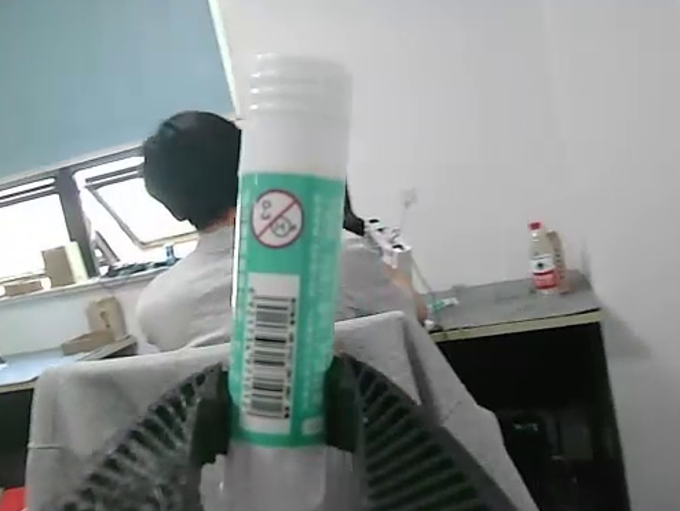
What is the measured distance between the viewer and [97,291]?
2699mm

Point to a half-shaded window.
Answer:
(8, 234)

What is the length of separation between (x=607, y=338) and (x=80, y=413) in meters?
1.511

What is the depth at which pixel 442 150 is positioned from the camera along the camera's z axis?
6.748 ft

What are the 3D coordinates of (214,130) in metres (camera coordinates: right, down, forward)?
(-0.206, -0.205, 1.013)

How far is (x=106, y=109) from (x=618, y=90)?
6.278ft

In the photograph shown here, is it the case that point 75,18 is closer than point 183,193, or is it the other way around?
point 183,193

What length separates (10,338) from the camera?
2.892 metres

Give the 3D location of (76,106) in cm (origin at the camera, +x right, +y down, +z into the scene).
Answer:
(-110.7, -62.4, 258.6)

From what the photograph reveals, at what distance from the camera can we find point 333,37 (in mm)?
2106

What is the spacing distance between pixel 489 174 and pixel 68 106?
69.40 inches

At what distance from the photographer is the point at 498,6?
192.5 cm

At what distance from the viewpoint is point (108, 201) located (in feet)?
8.711

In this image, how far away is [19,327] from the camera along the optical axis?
2.862 meters

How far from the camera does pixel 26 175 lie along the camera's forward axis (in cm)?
272.4

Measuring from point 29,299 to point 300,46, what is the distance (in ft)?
5.667

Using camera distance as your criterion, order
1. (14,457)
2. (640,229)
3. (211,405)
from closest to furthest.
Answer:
(211,405) → (640,229) → (14,457)

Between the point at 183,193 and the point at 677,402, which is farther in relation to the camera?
the point at 677,402
